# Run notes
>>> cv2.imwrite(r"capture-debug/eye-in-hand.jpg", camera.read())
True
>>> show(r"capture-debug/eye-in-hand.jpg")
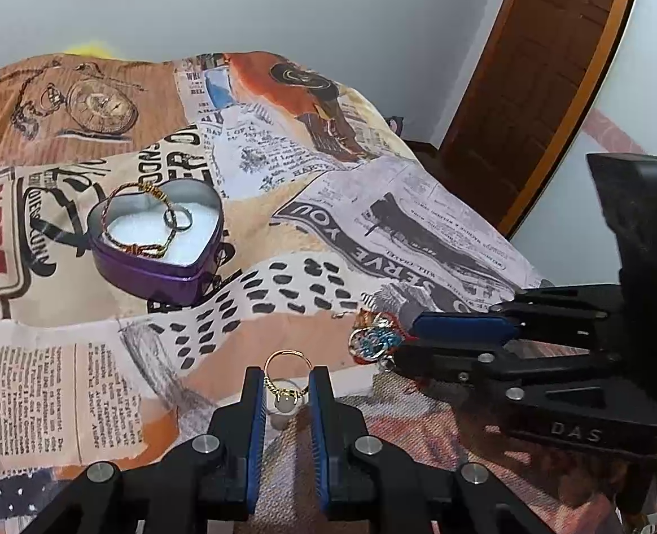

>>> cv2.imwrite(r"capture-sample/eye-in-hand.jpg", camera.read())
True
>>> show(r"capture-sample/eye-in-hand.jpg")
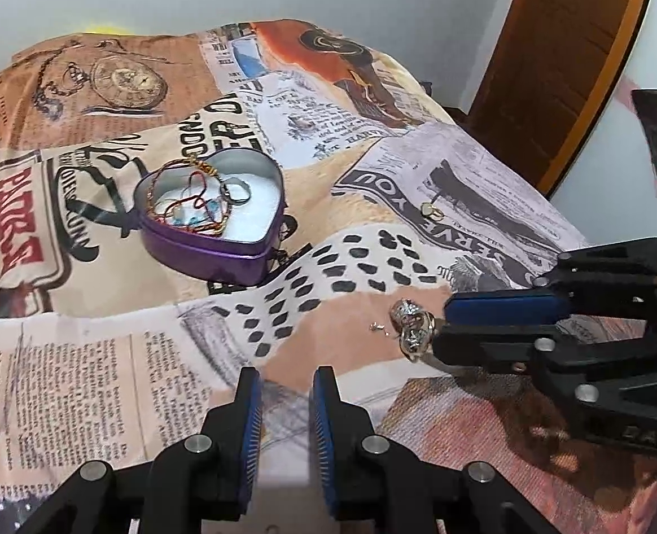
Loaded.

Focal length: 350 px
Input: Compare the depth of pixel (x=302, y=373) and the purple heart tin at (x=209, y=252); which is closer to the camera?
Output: Pixel (x=302, y=373) is the nearer one.
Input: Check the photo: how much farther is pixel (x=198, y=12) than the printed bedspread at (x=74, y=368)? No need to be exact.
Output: Close to 87 cm.
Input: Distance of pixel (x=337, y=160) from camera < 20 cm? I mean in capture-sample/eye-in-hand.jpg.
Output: No.
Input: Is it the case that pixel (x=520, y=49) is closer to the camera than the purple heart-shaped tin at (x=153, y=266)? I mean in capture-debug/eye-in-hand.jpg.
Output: No.
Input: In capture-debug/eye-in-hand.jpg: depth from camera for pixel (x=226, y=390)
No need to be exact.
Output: 14 cm.
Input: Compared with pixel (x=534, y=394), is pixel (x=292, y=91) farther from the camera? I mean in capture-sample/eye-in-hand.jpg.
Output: Yes.
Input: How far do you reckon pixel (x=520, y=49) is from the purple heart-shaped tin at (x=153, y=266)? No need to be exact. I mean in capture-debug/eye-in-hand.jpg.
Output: ~220 cm
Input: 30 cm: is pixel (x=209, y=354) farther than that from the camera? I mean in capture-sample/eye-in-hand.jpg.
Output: No.
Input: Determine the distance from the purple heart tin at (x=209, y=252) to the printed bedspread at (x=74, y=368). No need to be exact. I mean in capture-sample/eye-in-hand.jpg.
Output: They're about 10 cm apart.
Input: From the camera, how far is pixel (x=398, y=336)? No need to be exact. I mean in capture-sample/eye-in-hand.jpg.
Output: Around 16 cm.
